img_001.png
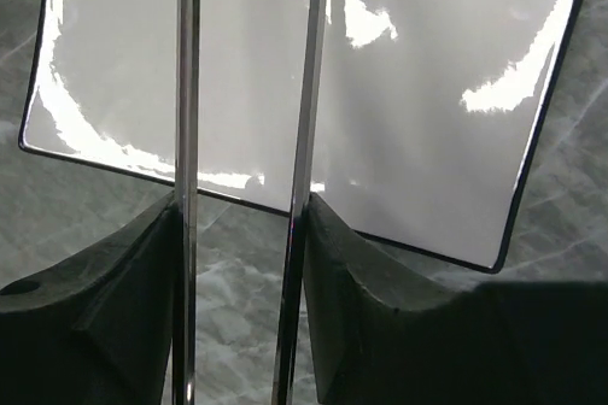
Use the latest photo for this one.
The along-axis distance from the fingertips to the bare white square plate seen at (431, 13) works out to 76 millimeters.
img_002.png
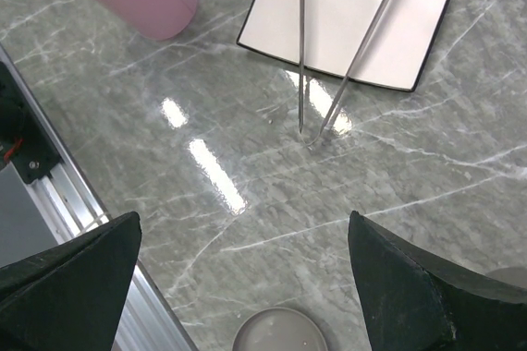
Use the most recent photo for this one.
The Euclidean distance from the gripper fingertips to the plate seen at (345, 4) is 368 millimeters.
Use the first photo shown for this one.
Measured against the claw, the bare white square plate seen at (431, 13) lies right.
